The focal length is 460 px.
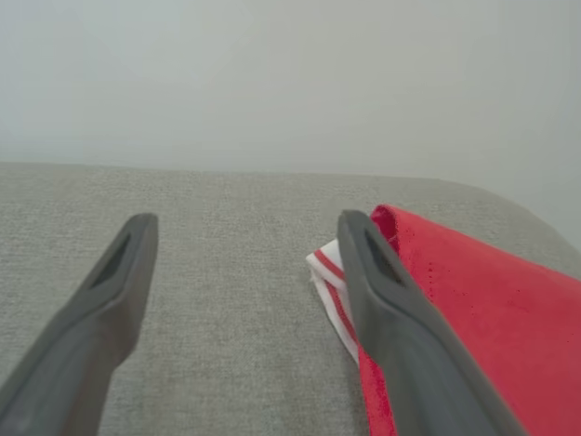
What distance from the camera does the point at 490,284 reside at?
0.606ft

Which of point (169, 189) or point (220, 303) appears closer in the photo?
point (220, 303)

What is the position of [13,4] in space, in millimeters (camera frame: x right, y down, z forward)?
(-216, -167, 337)

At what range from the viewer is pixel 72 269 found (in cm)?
19.7

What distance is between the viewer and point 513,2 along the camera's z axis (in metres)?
0.406

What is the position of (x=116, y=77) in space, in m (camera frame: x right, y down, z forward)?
(-0.151, -0.122, 0.384)

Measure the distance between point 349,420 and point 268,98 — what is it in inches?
12.42

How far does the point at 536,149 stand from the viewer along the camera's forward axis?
50.2 centimetres

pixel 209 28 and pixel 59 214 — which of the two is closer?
pixel 59 214

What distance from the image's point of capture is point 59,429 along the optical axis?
0.060m

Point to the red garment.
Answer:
[549,363]

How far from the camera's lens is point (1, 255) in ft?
0.641

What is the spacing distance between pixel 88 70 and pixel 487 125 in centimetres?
38.7

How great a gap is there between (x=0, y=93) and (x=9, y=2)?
7.8 centimetres

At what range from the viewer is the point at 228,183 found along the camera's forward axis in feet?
0.964

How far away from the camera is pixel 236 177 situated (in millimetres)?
303

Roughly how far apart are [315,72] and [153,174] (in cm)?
19.8

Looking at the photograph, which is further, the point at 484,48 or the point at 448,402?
the point at 484,48
